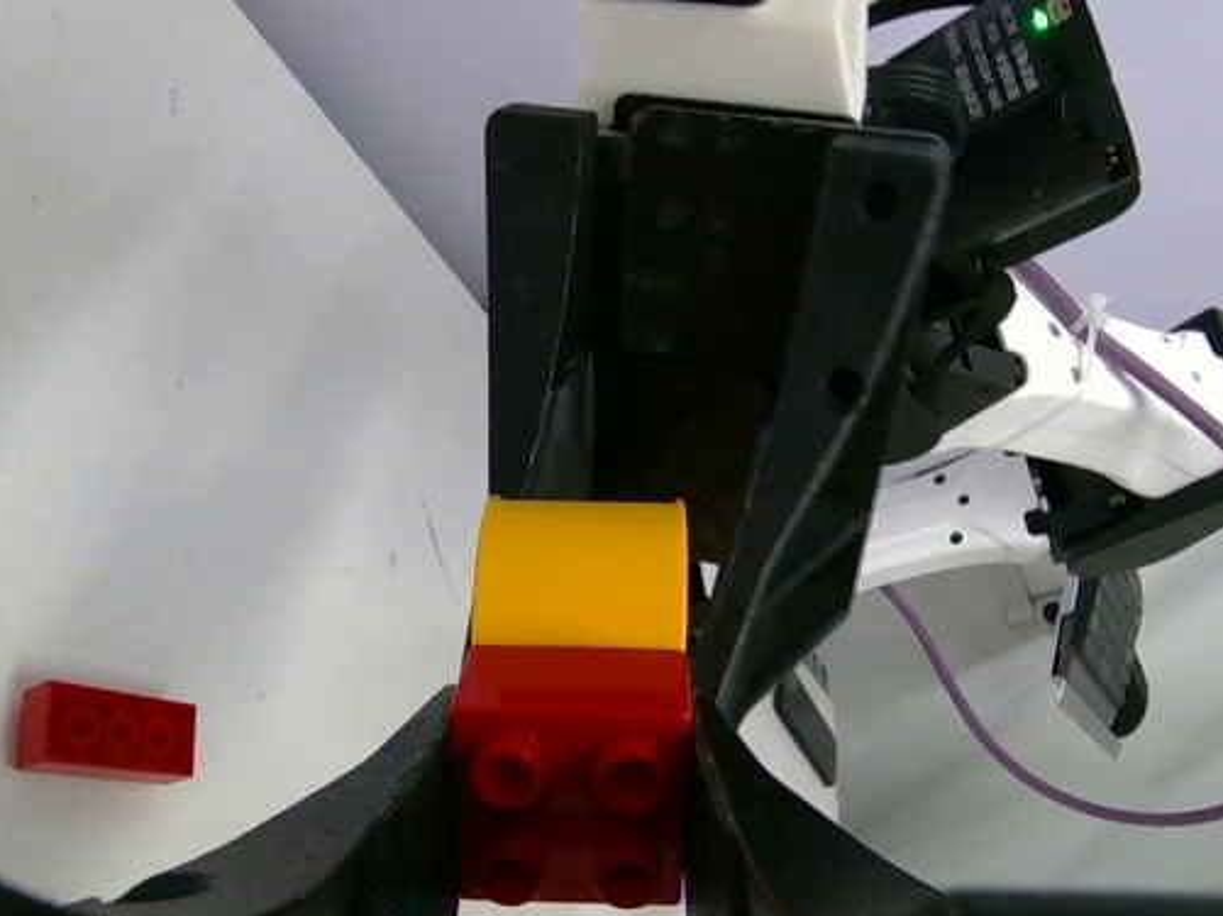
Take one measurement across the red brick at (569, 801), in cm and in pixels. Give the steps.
Physical size ≈ 3.4 cm
Opposite edges: (568, 899), (573, 650)
Size in the image = √((573 − 568)² + (899 − 650)²) = 249 px
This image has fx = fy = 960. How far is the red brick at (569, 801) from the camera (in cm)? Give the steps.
Distance from the camera = focal length × physical size / size in the image = 960 × 3.4 / 249 = 13.1 cm
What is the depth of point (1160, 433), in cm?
41.4
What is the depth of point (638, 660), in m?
0.13
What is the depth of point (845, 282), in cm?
16.8
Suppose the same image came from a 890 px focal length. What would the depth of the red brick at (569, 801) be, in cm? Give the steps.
Distance from the camera = focal length × physical size / size in the image = 890 × 3.4 / 249 = 12.2 cm
